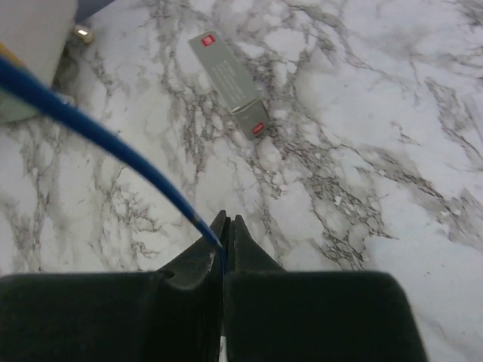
The small grey box at <234, 83> appears at a camera distance of 28 centimeters.
The true width of the small grey box at <234, 83> is 3 centimeters.
The object referred to as the small grey box at <234, 83> is roughly 12 centimeters long.
